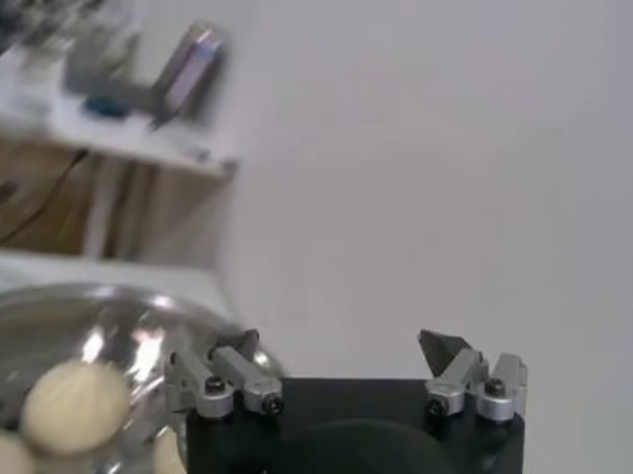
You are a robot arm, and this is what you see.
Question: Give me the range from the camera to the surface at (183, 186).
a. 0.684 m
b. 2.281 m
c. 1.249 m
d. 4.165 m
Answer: c

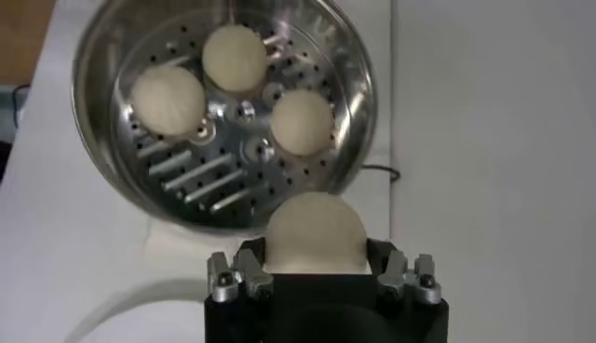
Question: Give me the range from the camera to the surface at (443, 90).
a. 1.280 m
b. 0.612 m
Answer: b

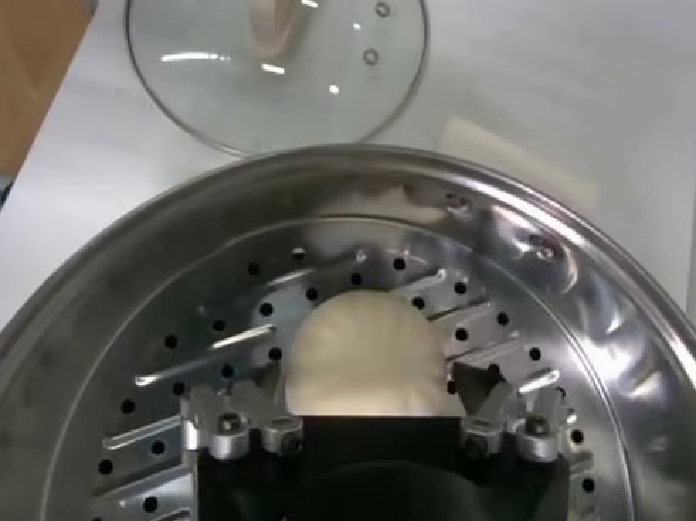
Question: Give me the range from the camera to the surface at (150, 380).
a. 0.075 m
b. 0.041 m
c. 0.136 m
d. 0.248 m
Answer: d

